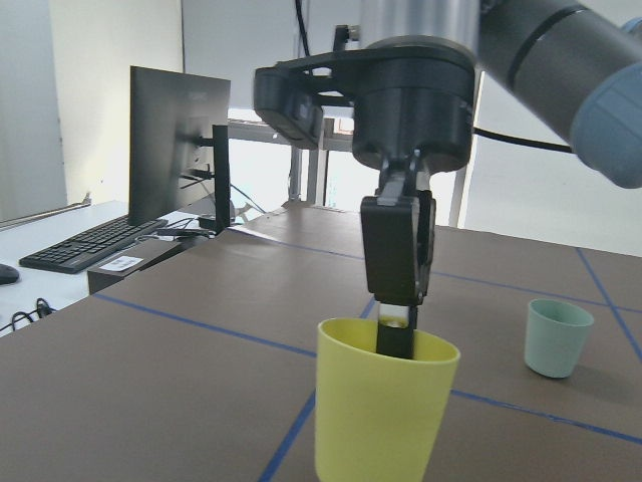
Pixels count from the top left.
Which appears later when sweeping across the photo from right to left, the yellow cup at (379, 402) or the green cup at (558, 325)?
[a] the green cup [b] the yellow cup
[b] the yellow cup
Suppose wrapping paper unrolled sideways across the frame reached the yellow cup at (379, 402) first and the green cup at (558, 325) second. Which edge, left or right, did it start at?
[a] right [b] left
[b] left
